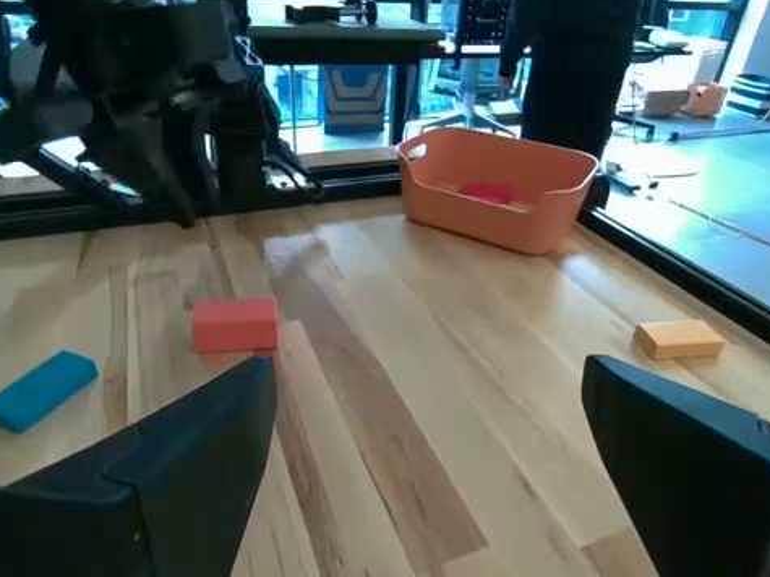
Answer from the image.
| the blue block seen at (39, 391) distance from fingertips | 328 mm |
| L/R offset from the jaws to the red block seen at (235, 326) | 122 mm left |
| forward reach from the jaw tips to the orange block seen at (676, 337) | 280 mm |
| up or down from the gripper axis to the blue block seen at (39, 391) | Down |
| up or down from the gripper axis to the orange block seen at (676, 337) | Down |
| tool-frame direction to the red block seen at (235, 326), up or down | Down |
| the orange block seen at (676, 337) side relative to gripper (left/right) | Right |
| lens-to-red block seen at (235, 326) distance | 387 mm |
